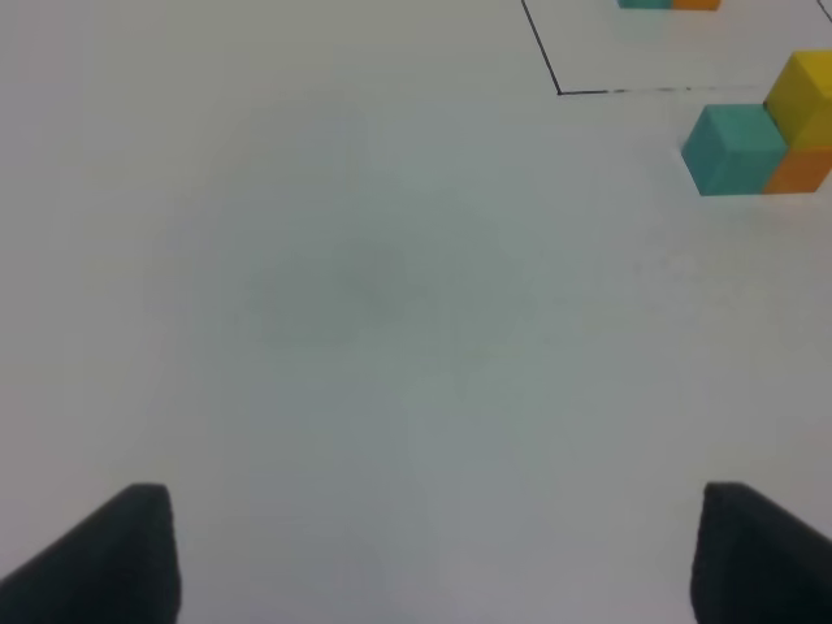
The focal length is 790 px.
distance left right from fingers to the yellow block @ column 798, row 103? Use centimeters. right by 21.7
Side of the teal cube @ column 735, row 148 with respect to the end effector: left or right? right
What's the approach-axis offset to the yellow block @ column 798, row 103 from the fingertips? Use centimeters. Leave out the unit. 37.0
How far ahead of the fingertips is the teal cube @ column 735, row 148, measured along the gripper's pointing direction? Use centimeters. Leave out the unit. 36.7
Up or down, and how much, to bring the fingers in line with the yellow block @ column 798, row 103 in the wrist camera picture? Use centimeters. up by 0.9
